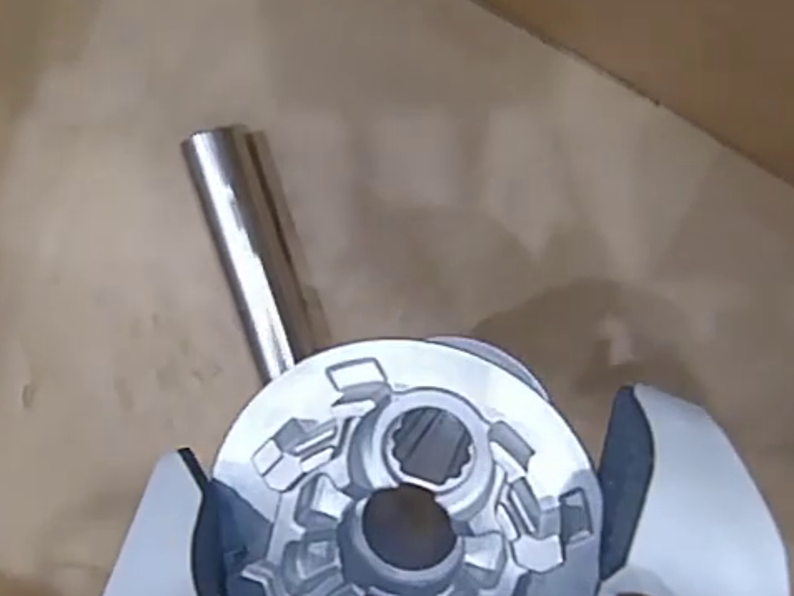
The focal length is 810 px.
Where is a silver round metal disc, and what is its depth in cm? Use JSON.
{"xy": [400, 560], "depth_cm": 10.3}
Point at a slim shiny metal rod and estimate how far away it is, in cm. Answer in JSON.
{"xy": [250, 255], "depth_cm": 18.9}
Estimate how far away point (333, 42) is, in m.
0.188
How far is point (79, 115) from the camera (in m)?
0.199
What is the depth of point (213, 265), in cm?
20.6
